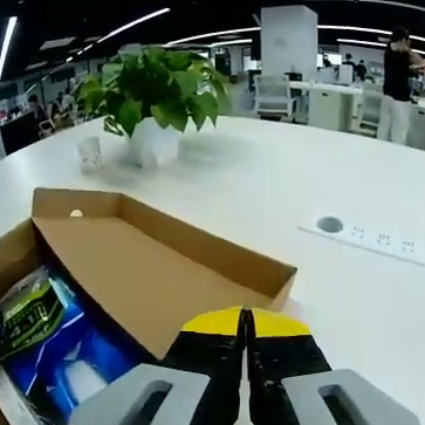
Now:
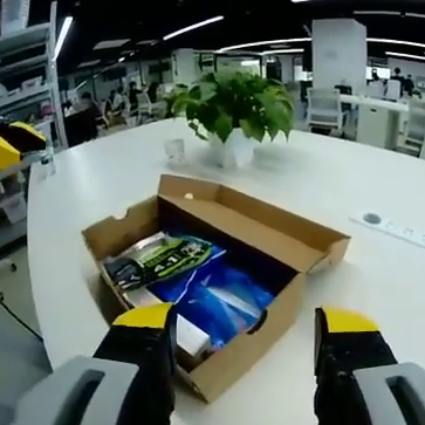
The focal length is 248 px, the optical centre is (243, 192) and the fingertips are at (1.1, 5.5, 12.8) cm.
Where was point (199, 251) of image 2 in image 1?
[54, 310]
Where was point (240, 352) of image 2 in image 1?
out of view
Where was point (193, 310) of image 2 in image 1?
[48, 402]
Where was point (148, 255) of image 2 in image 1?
[15, 307]
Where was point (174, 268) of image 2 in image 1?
[26, 337]
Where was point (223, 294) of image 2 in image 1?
[85, 378]
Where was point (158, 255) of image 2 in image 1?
[22, 309]
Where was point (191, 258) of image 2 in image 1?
[46, 321]
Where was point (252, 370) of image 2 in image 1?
out of view
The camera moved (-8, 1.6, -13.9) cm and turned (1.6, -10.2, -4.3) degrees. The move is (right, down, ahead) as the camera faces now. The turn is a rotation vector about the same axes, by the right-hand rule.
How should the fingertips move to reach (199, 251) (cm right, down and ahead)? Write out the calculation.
Same point in image 1: (54, 310)
Lens distortion: too large to triangulate
Estimated depth ≈ 30.9 cm
Right of the camera ≈ -5.6 cm
Down from the camera ≈ 7.6 cm
From the fingertips = (right, down, depth) - fingertips = (-5.6, 7.6, 30.9) - (1.1, 5.5, 12.8) = (-6.7, 2.1, 18.1) cm
Would closing now pinch that exact spot? no
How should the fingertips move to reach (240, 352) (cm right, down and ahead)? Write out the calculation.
Same point in image 1: out of view, so can't triangulate
Estimated depth ≈ 18.9 cm
Right of the camera ≈ -0.3 cm
Down from the camera ≈ 14.4 cm
From the fingertips = (right, down, depth) - fingertips = (-0.3, 14.4, 18.9) - (1.1, 5.5, 12.8) = (-1.4, 8.9, 6.1) cm
Would closing now pinch that exact spot? no
